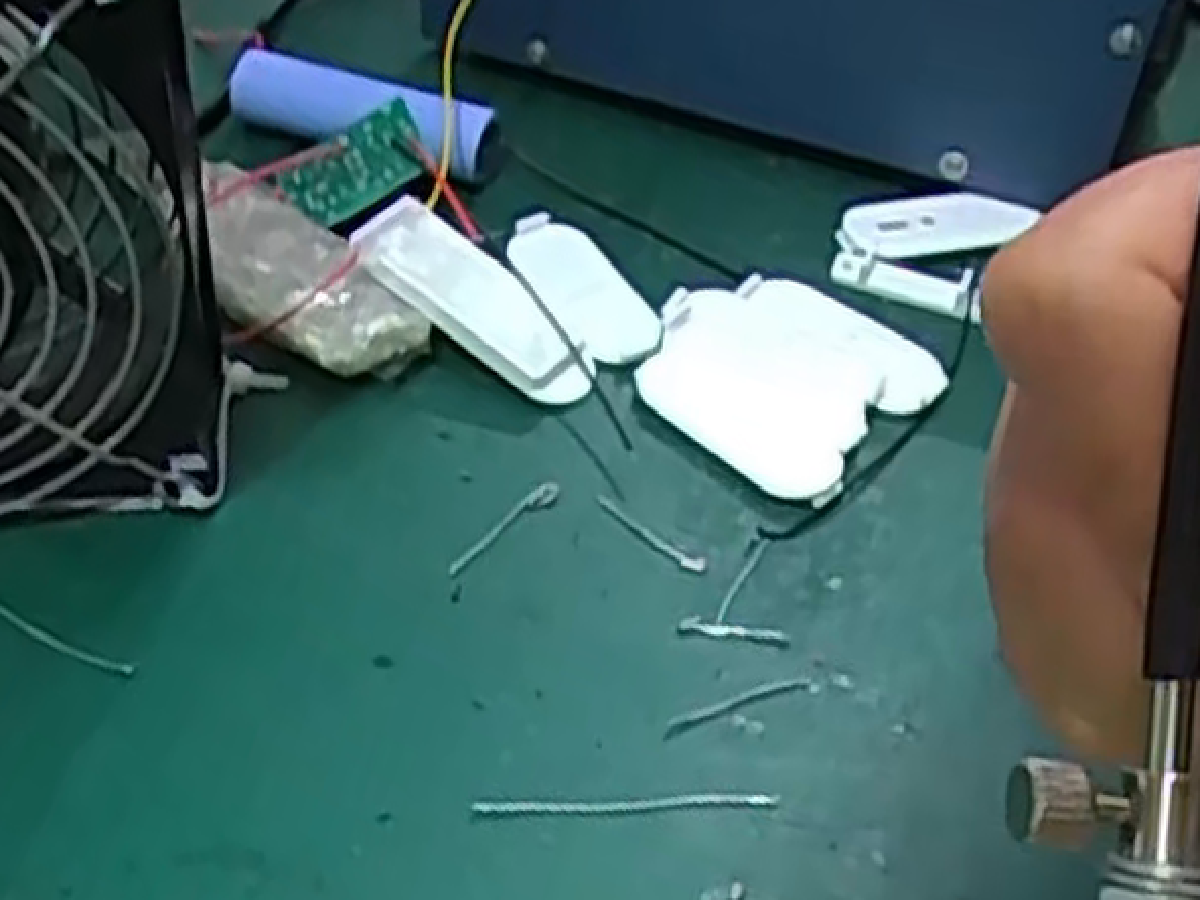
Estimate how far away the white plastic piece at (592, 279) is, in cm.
35.3
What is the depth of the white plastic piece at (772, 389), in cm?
33.5
